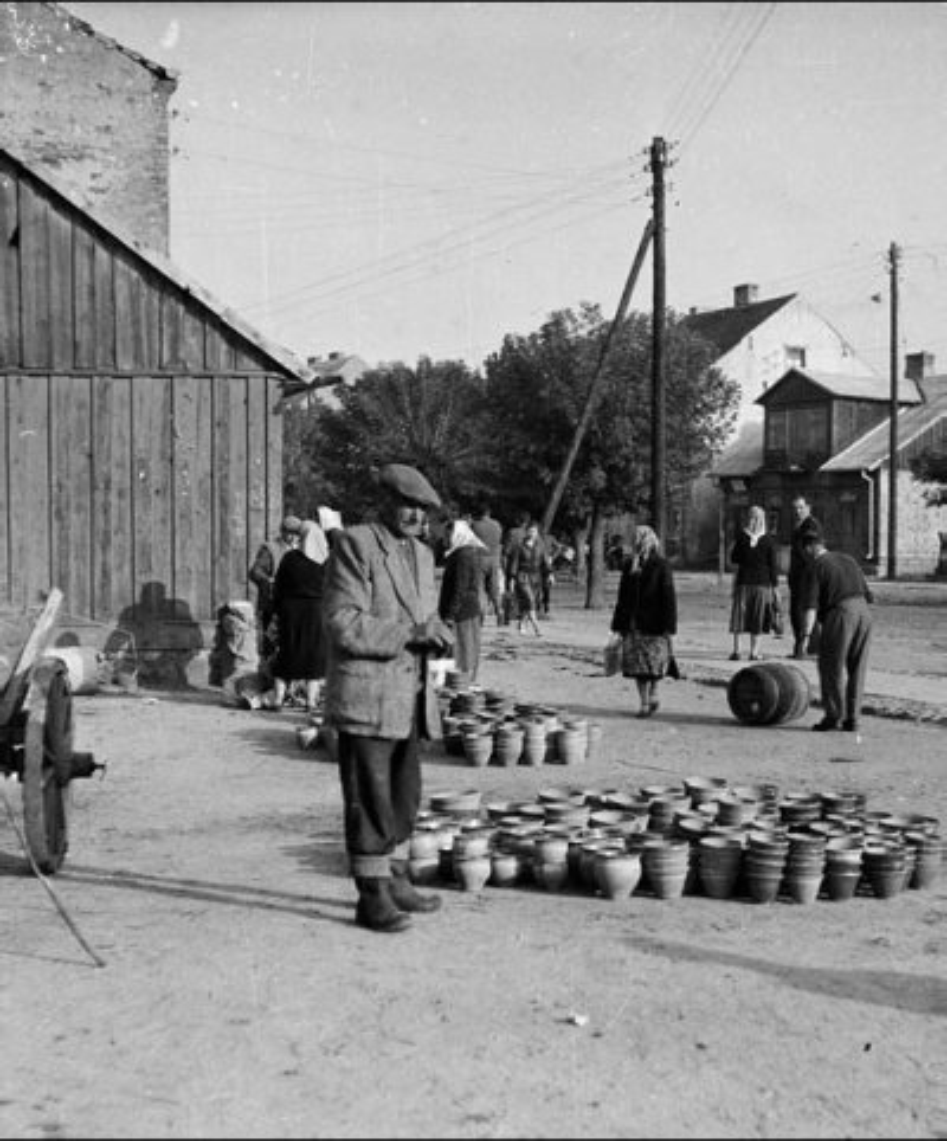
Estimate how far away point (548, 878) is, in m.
7.160
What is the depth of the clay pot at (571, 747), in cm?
1107.0
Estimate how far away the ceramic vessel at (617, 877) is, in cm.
694.1
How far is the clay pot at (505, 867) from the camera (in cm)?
719.9
